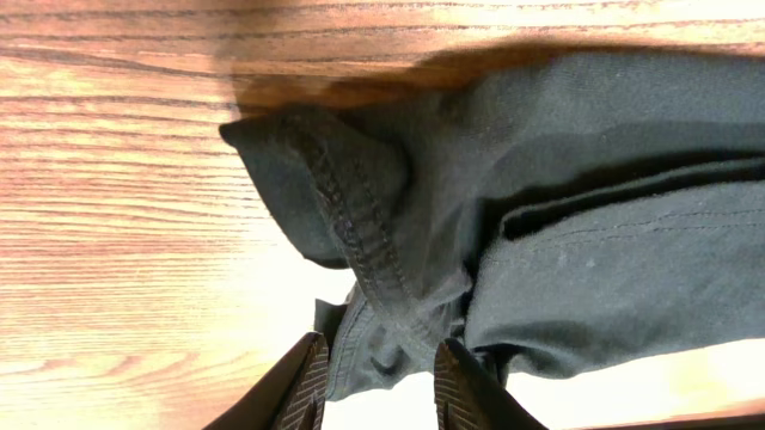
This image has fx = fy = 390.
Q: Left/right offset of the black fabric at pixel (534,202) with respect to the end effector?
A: The left-right offset of the black fabric at pixel (534,202) with respect to the end effector is 0.056 m to the right.
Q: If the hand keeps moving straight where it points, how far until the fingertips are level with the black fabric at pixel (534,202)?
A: Only counting the approach direction, the black fabric at pixel (534,202) is forward of the fingertip plane by 0.058 m.
